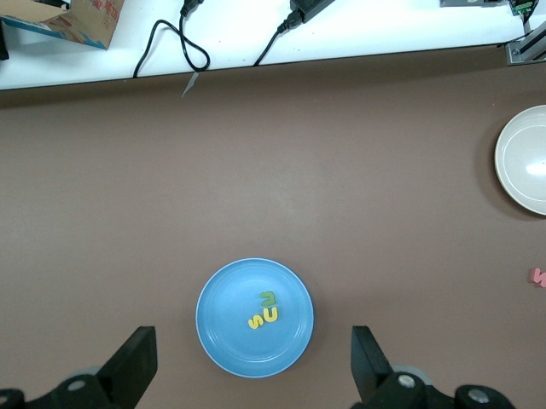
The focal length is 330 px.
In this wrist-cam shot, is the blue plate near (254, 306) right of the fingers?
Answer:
no
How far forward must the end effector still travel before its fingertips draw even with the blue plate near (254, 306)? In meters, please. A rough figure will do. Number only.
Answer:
0.40
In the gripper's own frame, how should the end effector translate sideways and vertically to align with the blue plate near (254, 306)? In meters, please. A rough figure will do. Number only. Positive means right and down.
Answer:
-0.03, 0.14
